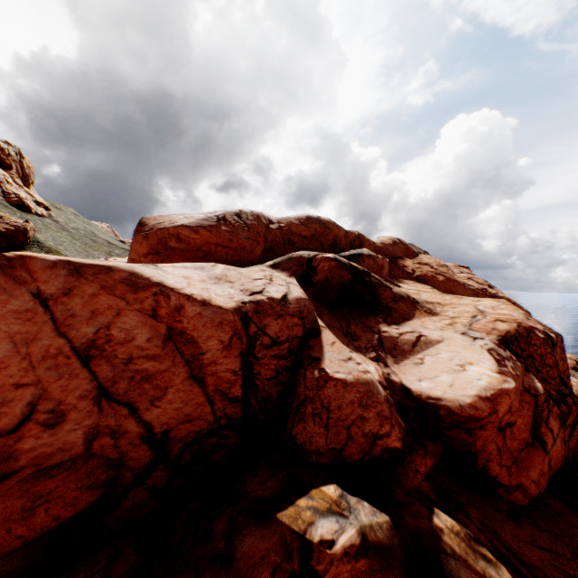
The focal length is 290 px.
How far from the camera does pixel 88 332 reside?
12.1m

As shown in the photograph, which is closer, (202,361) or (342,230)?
(202,361)

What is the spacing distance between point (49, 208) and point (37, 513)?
77.9 meters

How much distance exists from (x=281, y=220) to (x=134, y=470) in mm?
21436

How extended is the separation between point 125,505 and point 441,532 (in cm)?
1232

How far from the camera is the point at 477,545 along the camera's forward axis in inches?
415

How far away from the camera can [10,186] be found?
191 ft

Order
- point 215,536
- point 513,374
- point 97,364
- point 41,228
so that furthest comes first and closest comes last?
point 41,228, point 513,374, point 97,364, point 215,536

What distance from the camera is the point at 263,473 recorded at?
12.5 metres

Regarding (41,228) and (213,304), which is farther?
(41,228)

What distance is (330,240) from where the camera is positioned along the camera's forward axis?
27016mm

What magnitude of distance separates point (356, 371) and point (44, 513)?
12.8m

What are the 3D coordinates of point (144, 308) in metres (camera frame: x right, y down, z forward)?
(-6.76, 0.91, 13.48)

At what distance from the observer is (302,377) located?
14547 mm

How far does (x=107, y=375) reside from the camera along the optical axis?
1223 cm

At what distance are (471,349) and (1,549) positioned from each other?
2143cm

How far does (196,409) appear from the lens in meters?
13.8

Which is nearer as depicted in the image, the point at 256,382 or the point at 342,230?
the point at 256,382

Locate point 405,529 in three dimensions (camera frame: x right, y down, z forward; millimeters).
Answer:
(4053, 8406, 10094)

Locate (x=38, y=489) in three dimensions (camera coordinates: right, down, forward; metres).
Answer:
(-8.85, 7.06, 10.20)

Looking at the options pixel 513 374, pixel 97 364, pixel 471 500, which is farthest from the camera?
pixel 513 374

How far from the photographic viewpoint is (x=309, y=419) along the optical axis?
43.7ft

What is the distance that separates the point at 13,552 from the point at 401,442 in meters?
14.6
